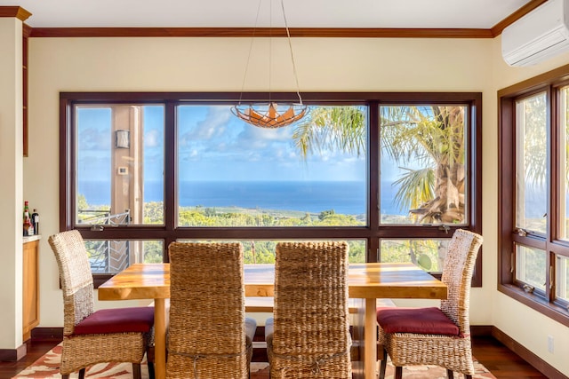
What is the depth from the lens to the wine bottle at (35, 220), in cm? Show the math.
Edge pixels: (35, 208), (35, 235)
Physical span across the view: about 22.9 cm
Span in pixels = 235 - 208 = 27 px
Focal length: about 450 px
Distance from the camera = focal length * physical span / span in pixels = 450 * 22.9 / 27 = 381.7 cm
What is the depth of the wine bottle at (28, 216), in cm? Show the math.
Edge pixels: (26, 200), (28, 236)
Physical span across the view: about 30.1 cm
Span in pixels = sqrt((28 - 26)^2 + (236 - 200)^2) = 36 px
Distance from the camera = focal length * physical span / span in pixels = 450 * 30.1 / 36 = 376.2 cm
